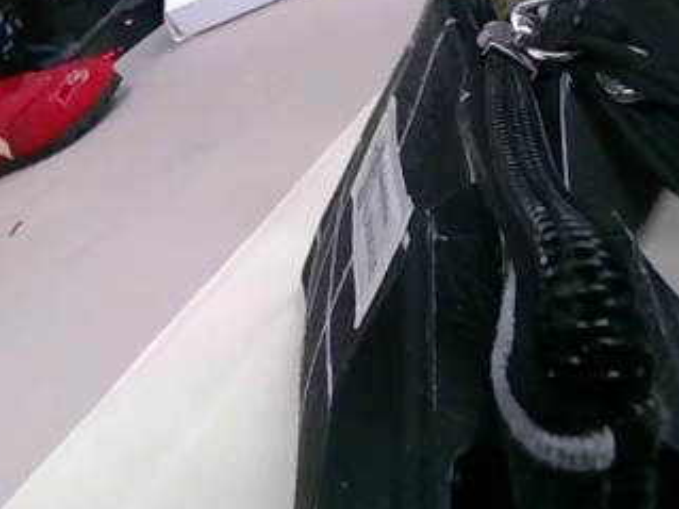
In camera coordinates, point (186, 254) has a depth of thirty-five centimetres.
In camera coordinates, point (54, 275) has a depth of forty-one centimetres.
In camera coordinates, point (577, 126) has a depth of nine centimetres.
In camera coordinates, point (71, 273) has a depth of forty centimetres.
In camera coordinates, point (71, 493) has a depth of twenty-seven centimetres.
